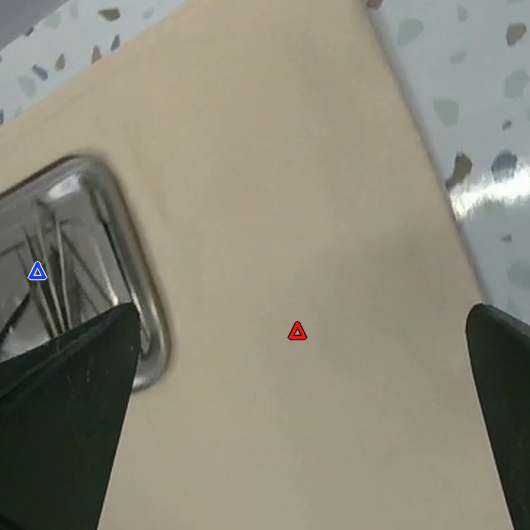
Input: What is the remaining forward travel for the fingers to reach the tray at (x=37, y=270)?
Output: 6.7 in
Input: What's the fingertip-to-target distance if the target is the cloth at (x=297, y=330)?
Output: 7.5 in
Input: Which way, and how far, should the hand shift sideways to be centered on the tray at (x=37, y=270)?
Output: left 7.7 in
